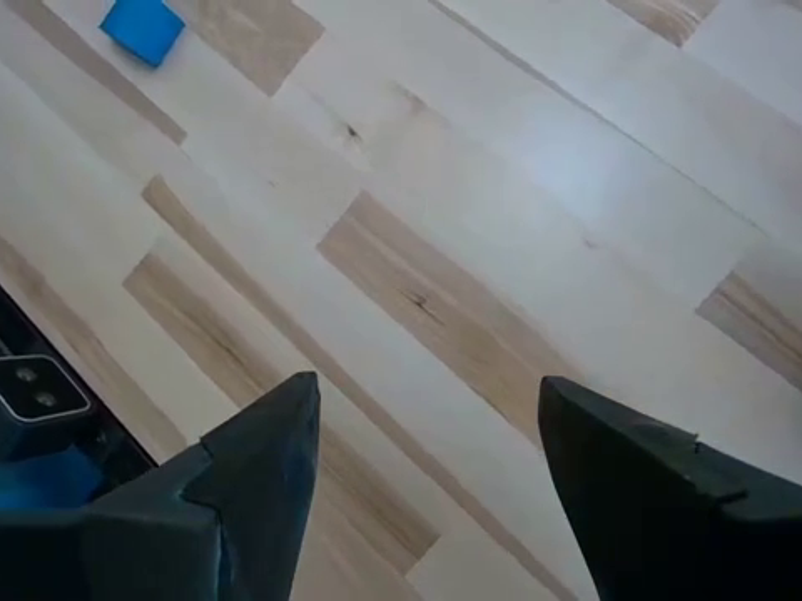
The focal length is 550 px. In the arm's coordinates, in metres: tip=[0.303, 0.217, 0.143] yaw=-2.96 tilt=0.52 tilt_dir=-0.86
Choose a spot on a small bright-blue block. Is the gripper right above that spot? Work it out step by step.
Small bright-blue block: pixel (142, 40)
Spot straight below the gripper: (491, 369)
Gap right in the image: about -0.181 m
Gap up in the image: about 0.173 m
Image right, in the arm's axes = (cos(yaw), sin(yaw)) = (cos(-2.96), sin(-2.96)) = (-0.984, -0.181)
Image up, in the arm's axes = (-sin(yaw), cos(yaw)) = (0.181, -0.984)
Move = gap right * image right + gap up * image up = -0.181 * (-0.984, -0.181) + 0.173 * (0.181, -0.984) = (0.209, -0.137) m
New position = tip + move = (0.303, 0.217) + (0.209, -0.137) = (0.512, 0.080) m
Distance to move = sqrt(0.209^2 + (-0.137)^2) = 0.250 m
Lined up (within 0.02 m)? 0.250 >= 0.02, so no
